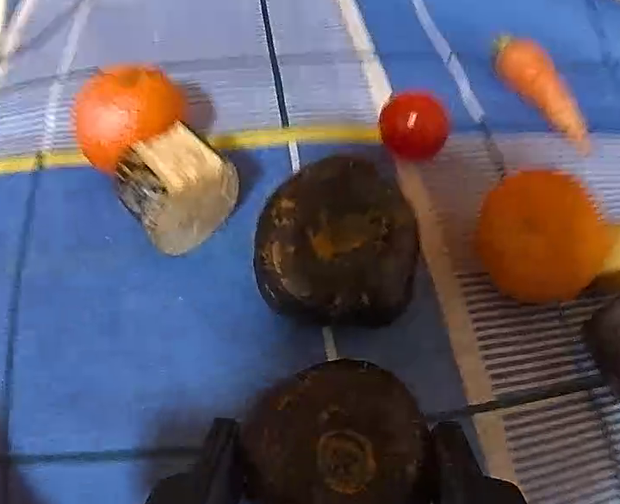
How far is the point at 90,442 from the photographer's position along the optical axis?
0.417 feet

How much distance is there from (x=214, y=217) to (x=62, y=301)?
54mm

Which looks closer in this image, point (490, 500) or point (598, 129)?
point (490, 500)

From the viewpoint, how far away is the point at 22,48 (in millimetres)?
220

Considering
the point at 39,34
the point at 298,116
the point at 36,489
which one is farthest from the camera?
the point at 39,34

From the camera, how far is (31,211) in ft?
0.549

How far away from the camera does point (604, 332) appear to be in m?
0.132

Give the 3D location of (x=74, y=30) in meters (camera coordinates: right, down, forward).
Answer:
(-0.117, -0.111, 0.228)

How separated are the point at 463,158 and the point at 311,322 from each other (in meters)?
0.091

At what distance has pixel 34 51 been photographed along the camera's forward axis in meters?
0.219

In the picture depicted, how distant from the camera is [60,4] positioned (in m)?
0.243

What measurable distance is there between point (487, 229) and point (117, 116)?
0.118 meters

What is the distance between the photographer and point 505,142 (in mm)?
199

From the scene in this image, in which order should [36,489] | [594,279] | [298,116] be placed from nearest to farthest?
1. [36,489]
2. [594,279]
3. [298,116]

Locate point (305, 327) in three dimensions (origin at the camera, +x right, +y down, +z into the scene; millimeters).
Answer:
(-1, 22, 151)

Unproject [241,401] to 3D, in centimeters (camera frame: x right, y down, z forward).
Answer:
(-1.9, 4.0, 13.7)

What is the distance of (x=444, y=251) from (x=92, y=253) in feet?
0.373

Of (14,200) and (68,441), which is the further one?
(14,200)

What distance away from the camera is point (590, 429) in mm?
135

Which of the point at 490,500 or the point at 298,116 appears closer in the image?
the point at 490,500

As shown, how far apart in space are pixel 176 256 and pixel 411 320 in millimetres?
74

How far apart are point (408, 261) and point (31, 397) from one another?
0.114 metres

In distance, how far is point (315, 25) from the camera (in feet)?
0.766
